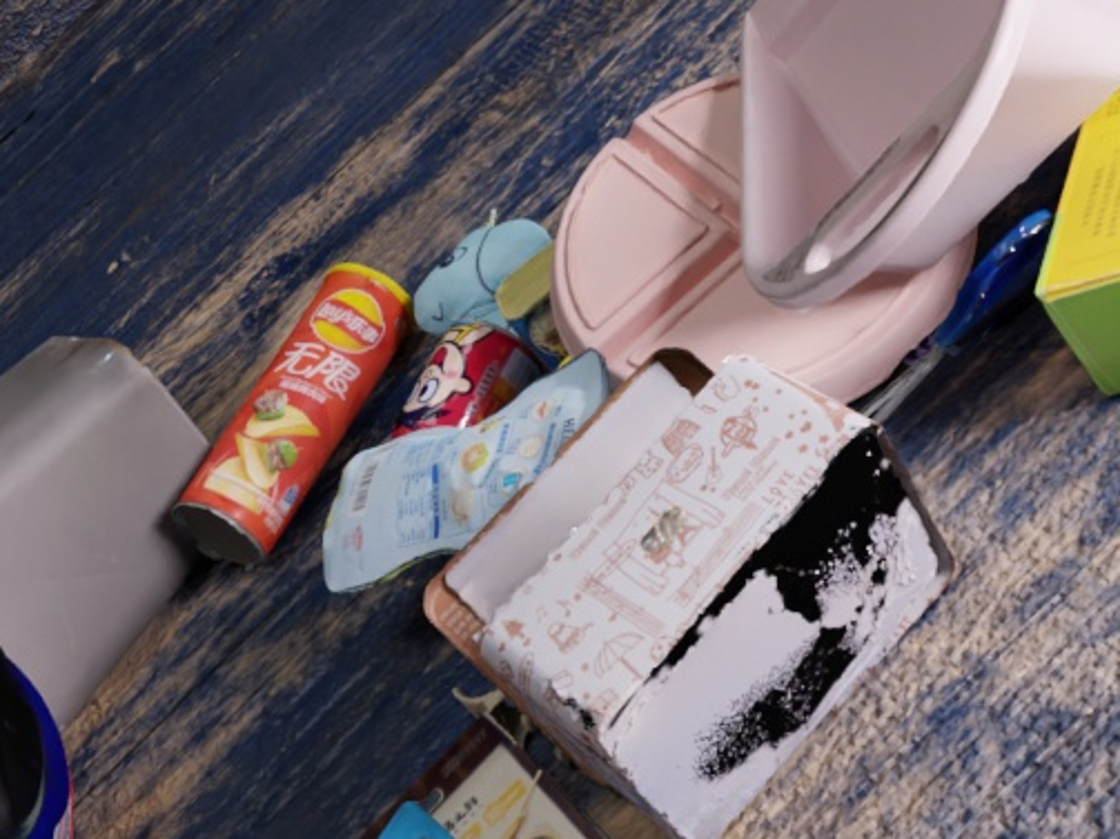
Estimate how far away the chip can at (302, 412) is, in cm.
135.6
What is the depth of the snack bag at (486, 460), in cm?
108.1
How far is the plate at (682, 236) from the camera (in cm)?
107.2
